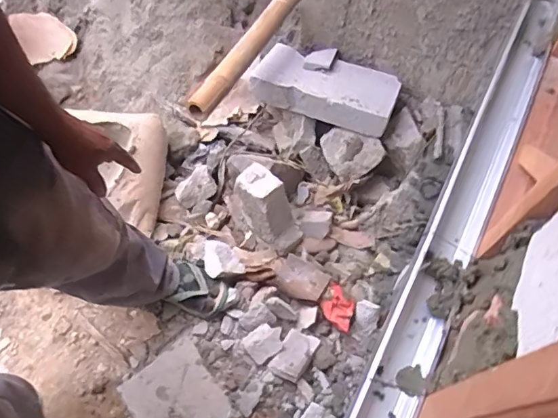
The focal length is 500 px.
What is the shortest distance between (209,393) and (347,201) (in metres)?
0.610

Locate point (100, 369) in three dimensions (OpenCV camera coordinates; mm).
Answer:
(-400, 359, 1106)

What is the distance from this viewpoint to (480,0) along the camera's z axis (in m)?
1.097

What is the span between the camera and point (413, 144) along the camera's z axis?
129.9 cm

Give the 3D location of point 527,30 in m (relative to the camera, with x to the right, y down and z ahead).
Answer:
(0.476, -0.342, 0.969)

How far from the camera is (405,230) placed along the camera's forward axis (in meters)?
1.242

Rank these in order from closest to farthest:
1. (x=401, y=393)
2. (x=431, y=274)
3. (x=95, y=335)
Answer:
(x=401, y=393)
(x=431, y=274)
(x=95, y=335)

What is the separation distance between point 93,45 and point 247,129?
23.09 inches

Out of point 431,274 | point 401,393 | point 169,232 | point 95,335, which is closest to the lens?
point 401,393

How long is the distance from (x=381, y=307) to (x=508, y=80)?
543 mm

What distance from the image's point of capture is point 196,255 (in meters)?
1.224

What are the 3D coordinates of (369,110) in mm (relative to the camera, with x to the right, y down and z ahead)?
(228, -247, 1258)

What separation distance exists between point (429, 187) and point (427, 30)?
388 mm

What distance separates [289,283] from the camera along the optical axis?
118.4 cm

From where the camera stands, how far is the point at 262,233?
1239 mm

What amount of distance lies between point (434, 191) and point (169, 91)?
80.2 centimetres

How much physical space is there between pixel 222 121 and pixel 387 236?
1.859 ft

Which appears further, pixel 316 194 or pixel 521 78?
pixel 316 194

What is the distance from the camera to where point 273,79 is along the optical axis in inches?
51.47

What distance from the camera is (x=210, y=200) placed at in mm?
1320

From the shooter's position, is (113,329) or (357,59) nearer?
(113,329)

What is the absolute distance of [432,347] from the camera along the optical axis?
66.3 centimetres
